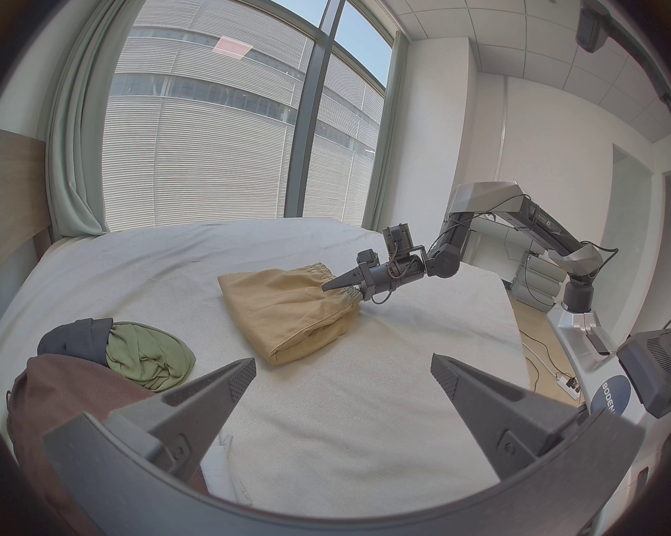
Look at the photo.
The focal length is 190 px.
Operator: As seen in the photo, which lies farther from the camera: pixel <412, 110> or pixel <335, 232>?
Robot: pixel <412, 110>
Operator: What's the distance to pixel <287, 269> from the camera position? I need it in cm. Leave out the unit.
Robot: 54.6
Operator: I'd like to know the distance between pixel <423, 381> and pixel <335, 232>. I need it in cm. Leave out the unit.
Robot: 97.1
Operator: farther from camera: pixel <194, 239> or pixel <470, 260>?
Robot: pixel <470, 260>
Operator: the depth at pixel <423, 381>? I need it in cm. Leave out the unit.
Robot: 25.6
